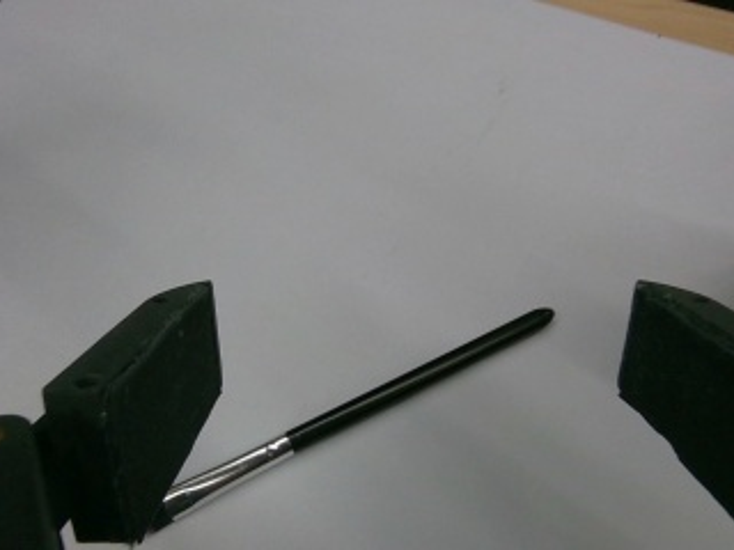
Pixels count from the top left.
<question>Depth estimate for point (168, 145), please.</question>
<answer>Somewhere near 257 millimetres.</answer>
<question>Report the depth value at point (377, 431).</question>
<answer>I'd estimate 162 millimetres.</answer>
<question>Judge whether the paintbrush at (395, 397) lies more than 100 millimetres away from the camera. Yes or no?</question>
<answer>yes</answer>
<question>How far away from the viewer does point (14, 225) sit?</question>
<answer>Around 230 millimetres.</answer>
